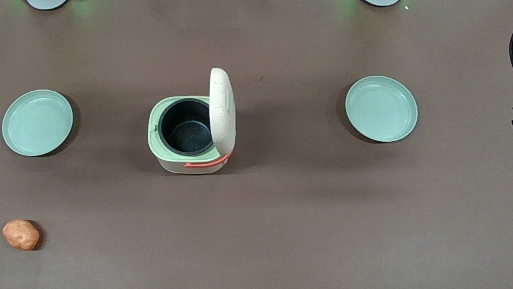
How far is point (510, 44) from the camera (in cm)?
121.8
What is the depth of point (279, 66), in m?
1.20
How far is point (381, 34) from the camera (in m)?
1.24
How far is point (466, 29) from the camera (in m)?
1.24
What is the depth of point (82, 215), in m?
1.07
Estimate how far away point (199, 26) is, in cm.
125.0
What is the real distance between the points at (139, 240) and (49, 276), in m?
0.23
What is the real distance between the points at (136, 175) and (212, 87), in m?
0.42
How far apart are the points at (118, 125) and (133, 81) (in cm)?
14.5
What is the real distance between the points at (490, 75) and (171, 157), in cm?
95.9
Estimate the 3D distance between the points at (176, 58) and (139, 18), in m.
0.19
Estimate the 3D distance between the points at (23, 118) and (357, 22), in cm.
103.0
